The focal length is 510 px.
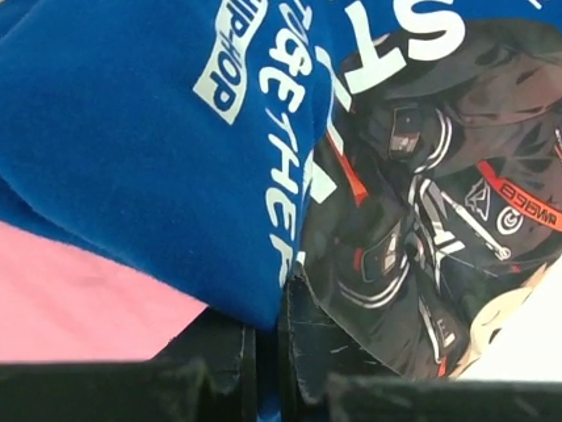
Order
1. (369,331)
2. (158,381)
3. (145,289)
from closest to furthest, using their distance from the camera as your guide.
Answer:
1. (158,381)
2. (369,331)
3. (145,289)

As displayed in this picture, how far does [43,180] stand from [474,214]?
0.520 feet

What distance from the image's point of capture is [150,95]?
3.92 inches

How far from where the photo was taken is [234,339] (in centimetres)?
8.8

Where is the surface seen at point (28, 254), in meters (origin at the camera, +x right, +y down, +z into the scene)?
(-0.125, 0.021, 0.249)

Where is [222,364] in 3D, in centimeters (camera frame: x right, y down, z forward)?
(-0.9, 2.3, 7.7)

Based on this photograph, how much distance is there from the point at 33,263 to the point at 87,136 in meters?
0.183

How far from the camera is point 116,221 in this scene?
0.095m

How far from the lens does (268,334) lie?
0.097m

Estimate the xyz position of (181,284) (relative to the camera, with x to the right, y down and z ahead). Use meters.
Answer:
(-0.019, 0.014, 0.097)

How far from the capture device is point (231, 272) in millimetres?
102

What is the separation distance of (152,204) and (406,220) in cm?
11.1

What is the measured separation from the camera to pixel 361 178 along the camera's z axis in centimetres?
17.2

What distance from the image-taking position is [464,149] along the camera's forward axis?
193mm

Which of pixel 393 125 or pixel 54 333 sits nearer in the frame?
pixel 393 125

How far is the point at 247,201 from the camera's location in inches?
4.31

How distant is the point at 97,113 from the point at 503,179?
158mm

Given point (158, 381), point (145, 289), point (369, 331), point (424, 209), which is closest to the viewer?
point (158, 381)

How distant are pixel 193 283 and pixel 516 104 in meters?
0.155

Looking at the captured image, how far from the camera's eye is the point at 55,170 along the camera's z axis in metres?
0.091

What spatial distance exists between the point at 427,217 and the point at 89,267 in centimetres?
15.8

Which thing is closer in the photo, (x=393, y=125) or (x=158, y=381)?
(x=158, y=381)
